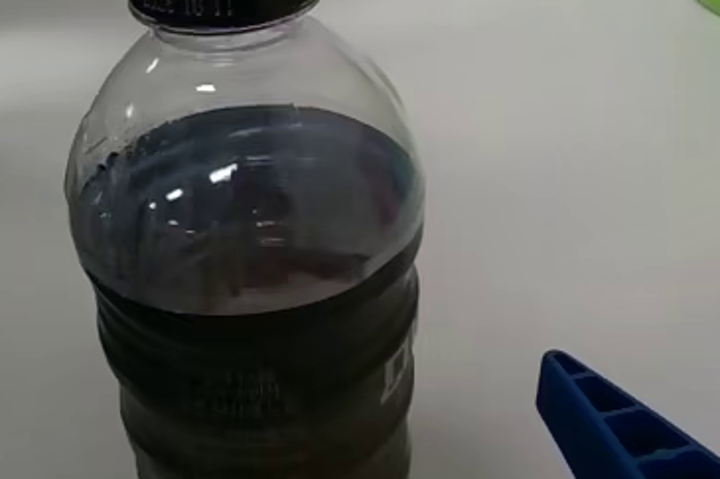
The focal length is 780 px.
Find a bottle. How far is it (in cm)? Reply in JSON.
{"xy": [255, 276], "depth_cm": 12.4}
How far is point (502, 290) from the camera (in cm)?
29.1
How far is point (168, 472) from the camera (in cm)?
15.9
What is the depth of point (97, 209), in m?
0.131
